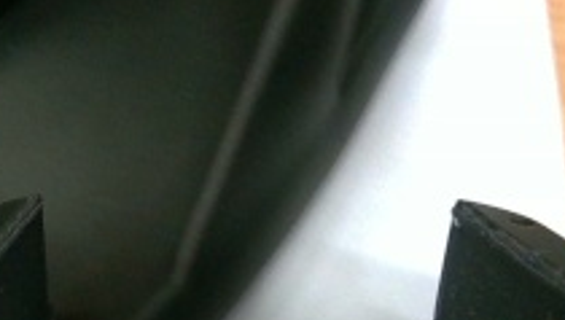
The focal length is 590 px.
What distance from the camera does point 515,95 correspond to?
0.196 m

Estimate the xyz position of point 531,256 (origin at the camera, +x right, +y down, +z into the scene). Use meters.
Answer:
(0.033, 0.013, 0.085)

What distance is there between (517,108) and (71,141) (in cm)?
13.3

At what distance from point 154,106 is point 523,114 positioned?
0.365ft

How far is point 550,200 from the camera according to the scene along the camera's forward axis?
6.60 inches

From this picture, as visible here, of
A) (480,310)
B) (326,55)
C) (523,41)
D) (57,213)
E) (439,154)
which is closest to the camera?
(480,310)

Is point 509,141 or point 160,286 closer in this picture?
point 160,286

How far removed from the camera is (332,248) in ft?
0.482

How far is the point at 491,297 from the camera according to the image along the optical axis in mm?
91

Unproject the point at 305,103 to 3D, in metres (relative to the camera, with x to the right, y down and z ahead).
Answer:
(0.004, -0.012, 0.133)

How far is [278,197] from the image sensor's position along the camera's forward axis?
128 millimetres

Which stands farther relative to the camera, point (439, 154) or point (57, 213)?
point (439, 154)

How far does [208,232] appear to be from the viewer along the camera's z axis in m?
0.115

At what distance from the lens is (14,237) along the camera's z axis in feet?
0.256

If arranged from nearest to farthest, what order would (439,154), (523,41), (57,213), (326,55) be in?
(57,213)
(326,55)
(439,154)
(523,41)

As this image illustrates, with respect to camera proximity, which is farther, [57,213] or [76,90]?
[76,90]

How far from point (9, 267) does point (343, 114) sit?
94mm

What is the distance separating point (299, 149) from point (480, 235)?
4.9 cm

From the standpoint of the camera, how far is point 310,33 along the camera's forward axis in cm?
13.6

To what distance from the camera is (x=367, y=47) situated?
16.6cm

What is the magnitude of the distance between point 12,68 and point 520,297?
0.444 feet

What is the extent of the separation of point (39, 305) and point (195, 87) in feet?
0.275

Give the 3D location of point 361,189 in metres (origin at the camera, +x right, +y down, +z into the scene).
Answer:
(0.020, 0.008, 0.162)
